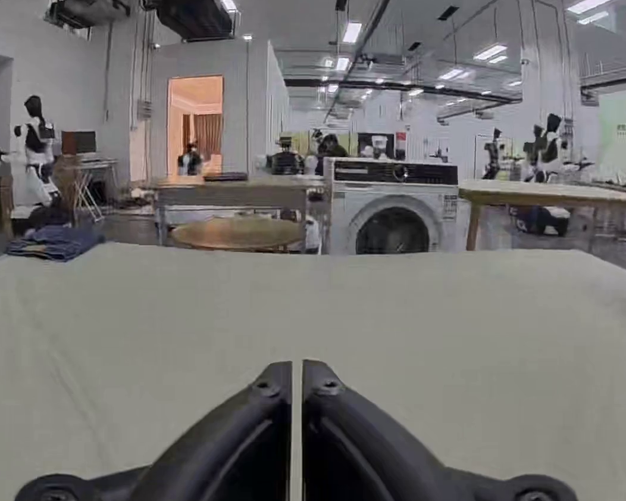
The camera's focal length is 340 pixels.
> What depth does the camera see the spot at pixel [120, 112] at?
about 16 feet
> For my depth test, please say which of the spot at pixel [548, 378] and the spot at pixel [175, 78] is the farther object.
the spot at pixel [175, 78]
> Pick the farther one: the spot at pixel [434, 217] or the spot at pixel [68, 11].
the spot at pixel [68, 11]
> Tell me how far into the scene the spot at pixel [212, 34] sits, measured from the camera.
about 17 feet
> From the spot at pixel [68, 11], how far is the spot at pixel [212, 34]?
about 9 feet
